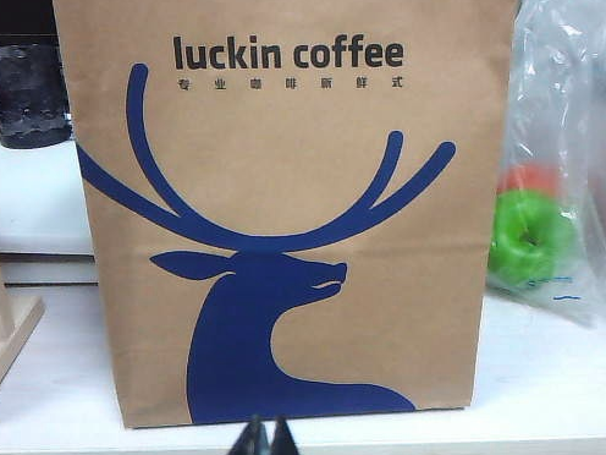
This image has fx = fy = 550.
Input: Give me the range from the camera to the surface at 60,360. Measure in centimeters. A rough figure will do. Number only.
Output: 40
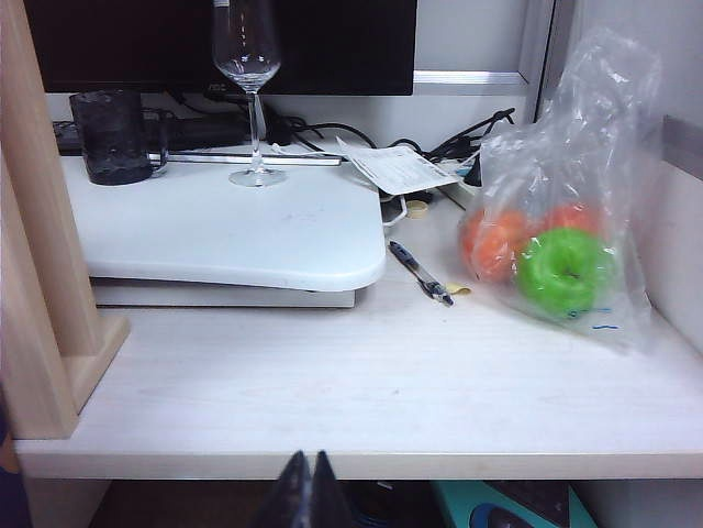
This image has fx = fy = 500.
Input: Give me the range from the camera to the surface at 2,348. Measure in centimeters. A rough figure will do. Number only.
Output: 30
